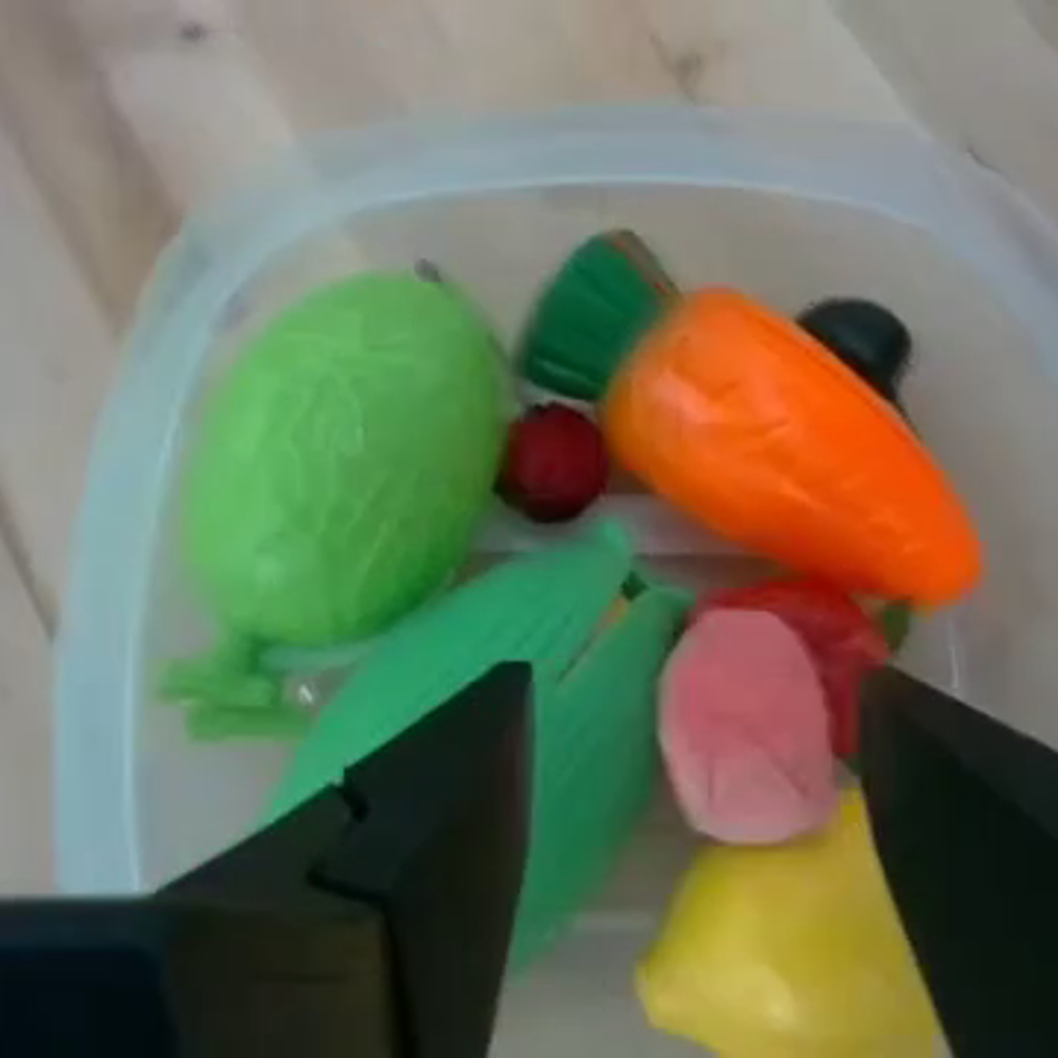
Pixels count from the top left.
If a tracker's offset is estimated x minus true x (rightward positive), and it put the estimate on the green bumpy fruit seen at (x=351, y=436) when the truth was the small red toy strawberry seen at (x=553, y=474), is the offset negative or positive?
Negative.
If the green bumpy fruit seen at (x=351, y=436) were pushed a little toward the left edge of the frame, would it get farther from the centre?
Yes.
